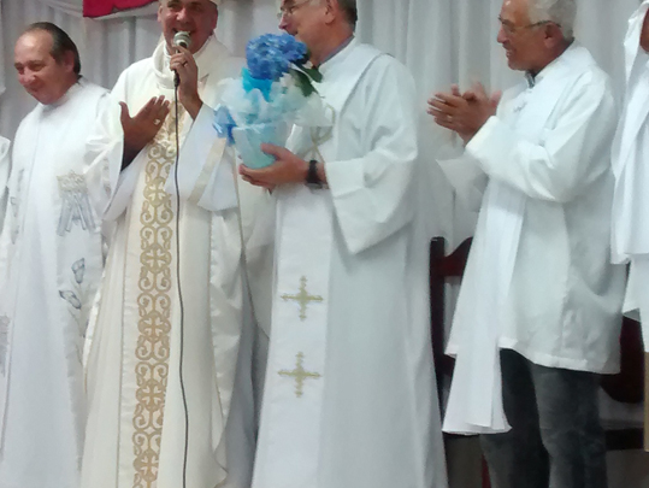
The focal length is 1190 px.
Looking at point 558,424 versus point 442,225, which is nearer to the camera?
point 558,424

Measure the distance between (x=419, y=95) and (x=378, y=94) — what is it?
2.93 feet

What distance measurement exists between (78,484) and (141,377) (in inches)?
27.9

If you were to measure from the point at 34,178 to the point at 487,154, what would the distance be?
206 cm

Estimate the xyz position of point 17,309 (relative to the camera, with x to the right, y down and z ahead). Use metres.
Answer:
(-1.12, 0.24, 4.37)

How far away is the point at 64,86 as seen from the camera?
179 inches

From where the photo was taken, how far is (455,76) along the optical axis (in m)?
4.24

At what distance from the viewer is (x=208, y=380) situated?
12.1ft

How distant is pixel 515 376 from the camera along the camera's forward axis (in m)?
3.09

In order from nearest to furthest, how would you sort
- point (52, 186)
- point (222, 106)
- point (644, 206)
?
point (644, 206) → point (222, 106) → point (52, 186)

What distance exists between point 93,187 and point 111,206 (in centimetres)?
13

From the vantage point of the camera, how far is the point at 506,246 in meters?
3.05

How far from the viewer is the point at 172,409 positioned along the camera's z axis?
3646 mm

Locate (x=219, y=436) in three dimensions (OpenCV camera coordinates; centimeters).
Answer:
(-32, 59, 363)

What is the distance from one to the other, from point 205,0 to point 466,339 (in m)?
1.48

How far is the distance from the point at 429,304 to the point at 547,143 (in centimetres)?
69

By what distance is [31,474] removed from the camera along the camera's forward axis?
427 cm

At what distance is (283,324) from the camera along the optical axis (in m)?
3.40

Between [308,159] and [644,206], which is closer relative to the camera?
[644,206]

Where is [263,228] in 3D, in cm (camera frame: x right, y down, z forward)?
(-19, -5, 373)

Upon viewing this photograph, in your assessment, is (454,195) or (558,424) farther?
(454,195)

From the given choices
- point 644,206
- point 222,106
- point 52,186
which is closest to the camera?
point 644,206

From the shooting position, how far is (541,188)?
2.92 m
